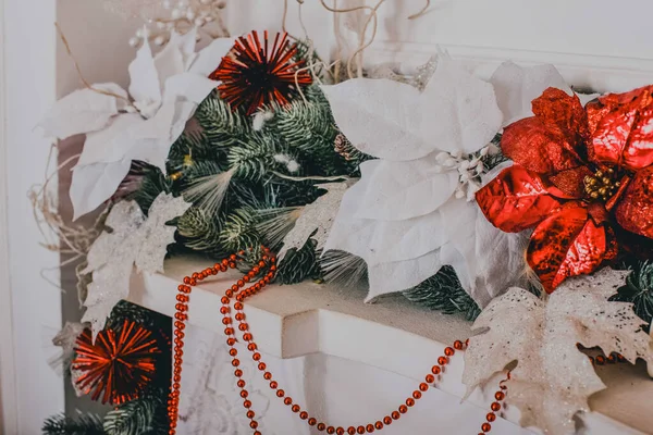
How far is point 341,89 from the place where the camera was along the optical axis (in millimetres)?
600

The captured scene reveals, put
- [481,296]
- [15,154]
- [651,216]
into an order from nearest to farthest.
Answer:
1. [651,216]
2. [481,296]
3. [15,154]

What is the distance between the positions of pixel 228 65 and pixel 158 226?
192mm

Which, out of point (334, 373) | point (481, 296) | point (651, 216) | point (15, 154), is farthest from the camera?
point (15, 154)

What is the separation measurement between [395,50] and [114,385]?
514mm

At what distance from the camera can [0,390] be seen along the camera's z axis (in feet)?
3.19

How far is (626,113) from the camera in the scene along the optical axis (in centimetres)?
50

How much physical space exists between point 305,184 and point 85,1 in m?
0.37

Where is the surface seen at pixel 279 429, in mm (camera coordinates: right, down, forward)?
(-51, 228, 747)

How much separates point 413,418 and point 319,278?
0.55 feet

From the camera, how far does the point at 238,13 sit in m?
0.93

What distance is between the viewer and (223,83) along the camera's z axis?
2.50 feet

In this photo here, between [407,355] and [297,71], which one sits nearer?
[407,355]

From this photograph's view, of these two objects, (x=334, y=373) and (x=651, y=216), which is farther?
(x=334, y=373)

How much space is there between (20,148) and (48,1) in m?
0.20

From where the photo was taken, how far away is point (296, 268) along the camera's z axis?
727mm

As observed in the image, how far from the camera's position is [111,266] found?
0.78 meters

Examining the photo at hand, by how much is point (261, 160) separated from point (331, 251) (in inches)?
5.5

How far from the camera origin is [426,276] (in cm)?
59

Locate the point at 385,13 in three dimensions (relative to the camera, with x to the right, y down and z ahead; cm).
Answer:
(7, -24, 81)

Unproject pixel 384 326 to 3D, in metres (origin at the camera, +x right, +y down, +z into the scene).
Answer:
(0.05, 0.09, 0.60)

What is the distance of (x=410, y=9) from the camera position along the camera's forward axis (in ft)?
2.57

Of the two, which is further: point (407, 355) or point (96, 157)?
point (96, 157)
